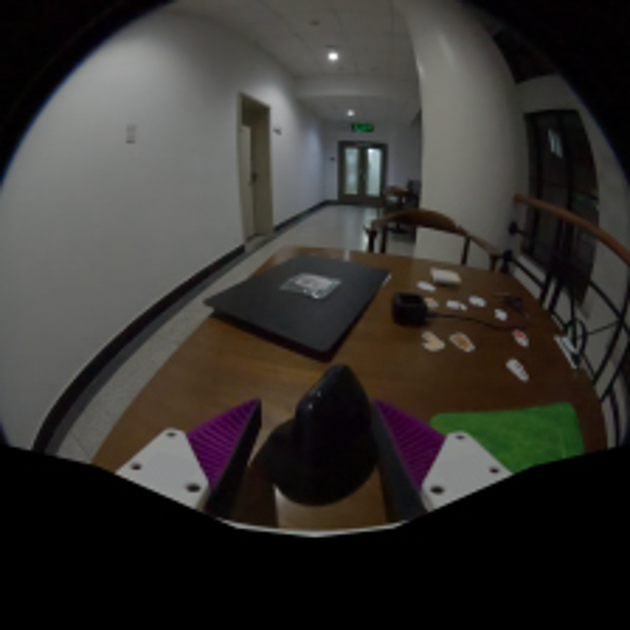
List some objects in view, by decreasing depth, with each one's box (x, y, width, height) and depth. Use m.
wooden chair: [366, 208, 137, 62]; 1.113 m
white box: [430, 267, 31, 20]; 0.471 m
clear plastic packet: [281, 273, 59, 25]; 0.428 m
black laptop: [205, 256, 186, 101]; 0.375 m
small sticker: [422, 332, 22, 20]; 0.316 m
small sticker: [450, 332, 25, 20]; 0.312 m
small sticker: [506, 360, 23, 22]; 0.257 m

